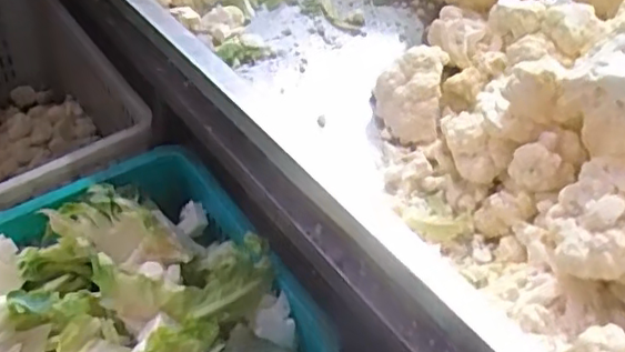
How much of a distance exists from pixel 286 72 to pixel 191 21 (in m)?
0.134

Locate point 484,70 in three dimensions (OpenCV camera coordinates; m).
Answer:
(0.175, -0.109, 0.716)

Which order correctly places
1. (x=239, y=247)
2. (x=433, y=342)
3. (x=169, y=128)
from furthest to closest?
1. (x=169, y=128)
2. (x=239, y=247)
3. (x=433, y=342)

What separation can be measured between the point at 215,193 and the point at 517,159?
371mm

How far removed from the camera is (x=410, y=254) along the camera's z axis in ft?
1.875

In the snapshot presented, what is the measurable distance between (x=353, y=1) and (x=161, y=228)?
1.322ft

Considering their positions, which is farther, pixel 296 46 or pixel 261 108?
pixel 296 46

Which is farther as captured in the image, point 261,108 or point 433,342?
point 261,108

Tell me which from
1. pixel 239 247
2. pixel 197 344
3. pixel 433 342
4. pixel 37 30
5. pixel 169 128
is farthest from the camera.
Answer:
pixel 37 30

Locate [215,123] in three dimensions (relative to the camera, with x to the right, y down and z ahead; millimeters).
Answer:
(-99, -53, 685)

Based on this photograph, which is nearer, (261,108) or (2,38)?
(261,108)

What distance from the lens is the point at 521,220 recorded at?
61.3 cm

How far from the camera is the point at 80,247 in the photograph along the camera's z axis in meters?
0.725

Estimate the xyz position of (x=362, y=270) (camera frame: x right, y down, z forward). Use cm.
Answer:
(4.1, 8.0, 59.0)

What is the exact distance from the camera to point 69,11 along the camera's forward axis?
1.008 metres

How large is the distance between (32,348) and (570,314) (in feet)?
1.618

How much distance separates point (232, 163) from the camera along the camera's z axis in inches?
27.48

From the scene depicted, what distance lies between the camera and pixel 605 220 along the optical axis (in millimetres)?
524

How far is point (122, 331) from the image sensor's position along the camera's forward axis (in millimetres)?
695

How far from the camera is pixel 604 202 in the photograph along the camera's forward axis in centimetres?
52.5

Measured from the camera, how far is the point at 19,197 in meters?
0.778

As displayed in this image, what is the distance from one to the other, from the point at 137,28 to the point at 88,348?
35.9cm

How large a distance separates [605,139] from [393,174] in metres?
0.189
